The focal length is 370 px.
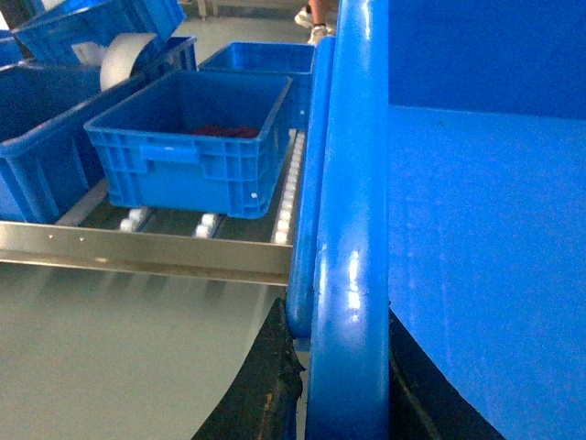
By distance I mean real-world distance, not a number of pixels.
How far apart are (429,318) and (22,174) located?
0.675m

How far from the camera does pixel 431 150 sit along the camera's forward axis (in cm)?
29.1

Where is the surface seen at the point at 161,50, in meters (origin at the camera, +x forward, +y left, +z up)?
(1.103, 0.422, 0.535)

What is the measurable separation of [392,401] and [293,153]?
0.954 metres

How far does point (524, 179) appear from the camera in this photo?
0.917 feet

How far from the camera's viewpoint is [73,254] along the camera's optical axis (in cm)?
68.2

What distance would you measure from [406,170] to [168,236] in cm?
47.6

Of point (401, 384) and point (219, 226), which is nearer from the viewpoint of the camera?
point (401, 384)

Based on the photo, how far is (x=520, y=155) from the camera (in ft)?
0.949

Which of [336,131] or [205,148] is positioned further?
[205,148]

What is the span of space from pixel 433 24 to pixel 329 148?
22.6 cm

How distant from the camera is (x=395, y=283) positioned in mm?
251

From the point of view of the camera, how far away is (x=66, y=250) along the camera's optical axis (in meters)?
0.677

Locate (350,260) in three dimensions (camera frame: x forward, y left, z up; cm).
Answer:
(7.9, -1.0, -0.7)

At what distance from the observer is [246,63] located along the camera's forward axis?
128.8cm

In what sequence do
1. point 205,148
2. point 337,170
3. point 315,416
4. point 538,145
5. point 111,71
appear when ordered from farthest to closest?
point 111,71, point 205,148, point 538,145, point 337,170, point 315,416

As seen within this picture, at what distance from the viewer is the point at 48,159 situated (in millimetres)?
646

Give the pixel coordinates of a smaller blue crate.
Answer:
(188, 137)
